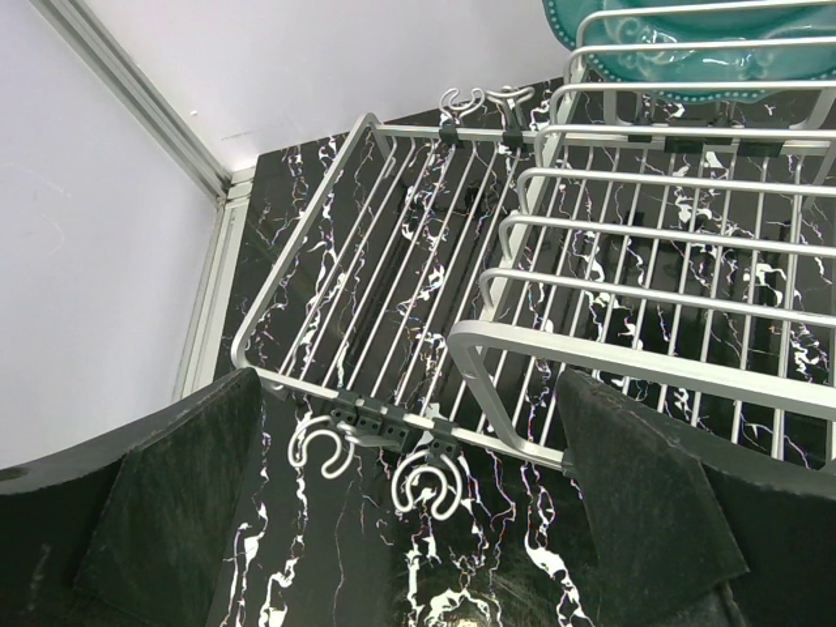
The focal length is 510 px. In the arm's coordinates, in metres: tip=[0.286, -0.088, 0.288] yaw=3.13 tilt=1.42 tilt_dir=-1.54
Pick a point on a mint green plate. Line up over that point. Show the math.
Mint green plate: pixel (811, 62)
Where the gripper would land: (519, 534)
Offset right in the image ≈ 0.201 m
Offset up in the image ≈ 0.204 m
Image right, in the arm's axes = (cos(yaw), sin(yaw)) = (cos(3.13), sin(3.13)) = (-1.000, 0.012)
Image up, in the arm's axes = (-sin(yaw), cos(yaw)) = (-0.012, -1.000)
Move = offset right × image right + offset up × image up = 0.201 × (-1.000, 0.012) + 0.204 × (-0.012, -1.000) = (-0.203, -0.202) m
Target = tip + move = (0.286, -0.088) + (-0.203, -0.202) = (0.083, -0.290) m
Length of the move = √((-0.203)² + (-0.202)²) = 0.286 m
Lined up already (within 0.02 m)? 0.286 ≥ 0.02, so no
